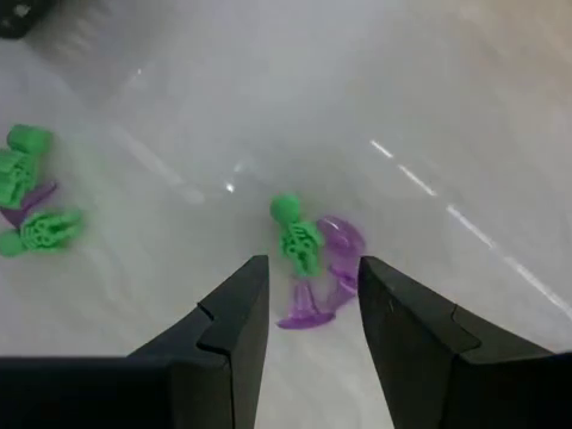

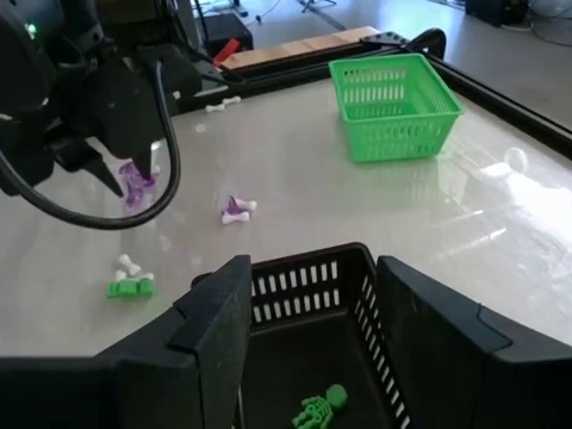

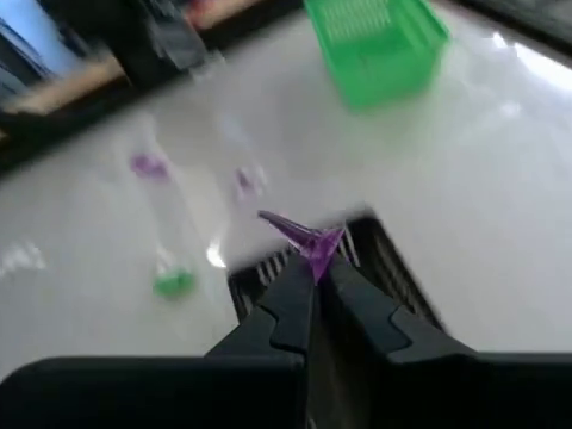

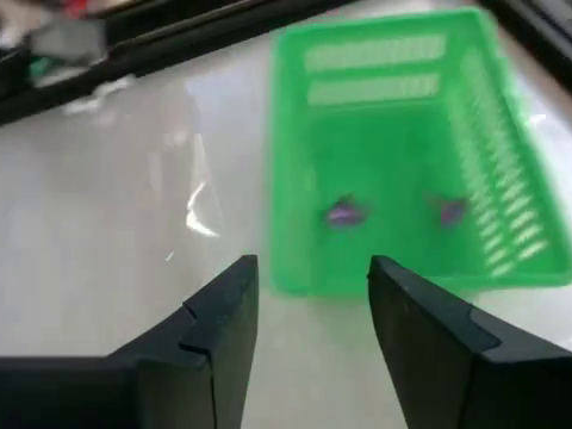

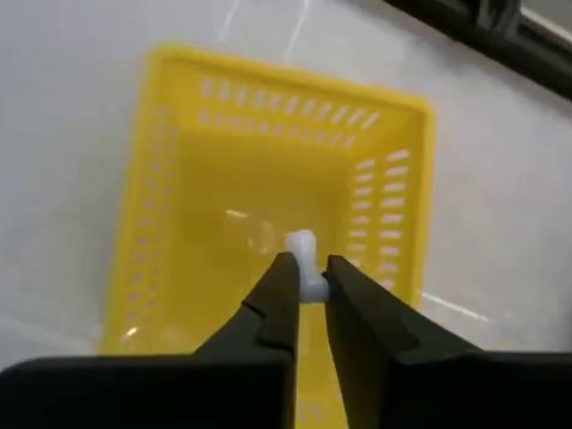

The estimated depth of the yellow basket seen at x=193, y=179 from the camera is 7.4 inches.
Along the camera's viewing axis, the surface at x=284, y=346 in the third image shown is 2.4 inches out.
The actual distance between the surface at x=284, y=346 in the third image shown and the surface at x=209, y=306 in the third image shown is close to 10.6 inches.
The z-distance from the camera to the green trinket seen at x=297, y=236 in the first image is 6.1 inches.
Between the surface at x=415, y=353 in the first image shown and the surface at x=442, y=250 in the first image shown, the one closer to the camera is the surface at x=415, y=353 in the first image shown.
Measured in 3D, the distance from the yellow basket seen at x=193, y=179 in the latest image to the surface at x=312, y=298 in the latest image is 4.4 inches.
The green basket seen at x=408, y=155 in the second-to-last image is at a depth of 9.1 inches.
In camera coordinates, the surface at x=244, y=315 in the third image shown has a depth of 10.1 inches.
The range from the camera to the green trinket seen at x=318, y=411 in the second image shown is 8.4 inches.
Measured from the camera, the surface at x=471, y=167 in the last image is 8.9 inches away.
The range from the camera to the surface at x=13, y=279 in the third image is 15.3 inches.
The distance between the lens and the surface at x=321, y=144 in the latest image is 7.6 inches.
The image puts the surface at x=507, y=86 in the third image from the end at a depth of 14.5 inches.
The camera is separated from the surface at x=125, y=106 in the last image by 7.4 inches.
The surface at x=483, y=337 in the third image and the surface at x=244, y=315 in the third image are 6.2 inches apart.
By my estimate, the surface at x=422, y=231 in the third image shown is 12.1 inches from the camera.
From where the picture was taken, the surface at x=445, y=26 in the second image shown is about 124.0 inches away.
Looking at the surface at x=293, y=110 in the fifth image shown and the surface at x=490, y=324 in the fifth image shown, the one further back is the surface at x=490, y=324 in the fifth image shown.
